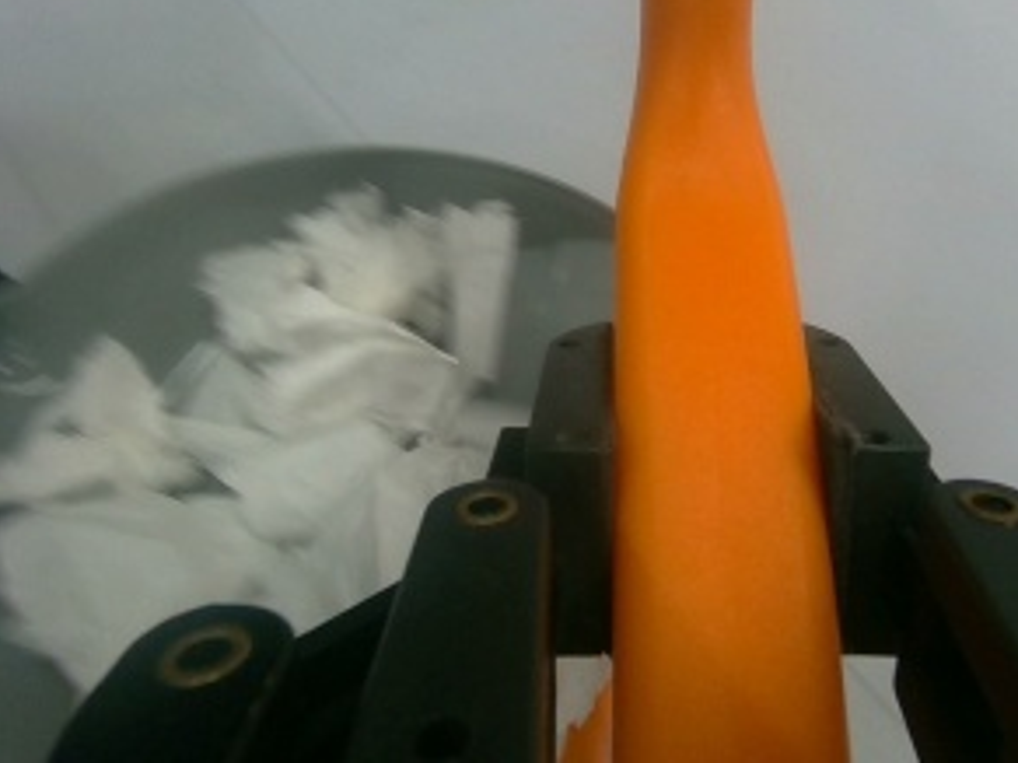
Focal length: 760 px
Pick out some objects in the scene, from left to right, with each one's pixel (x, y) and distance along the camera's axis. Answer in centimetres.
- crumpled white tissue: [208, 383]; 20.3 cm
- crumpled white tissue: [215, 446]; 19.4 cm
- crumpled white tissue: [267, 299]; 21.8 cm
- crumpled white tissue: [288, 491]; 18.8 cm
- crumpled white tissue: [365, 264]; 22.6 cm
- crumpled white tissue: [390, 376]; 20.7 cm
- crumpled white tissue: [481, 243]; 23.2 cm

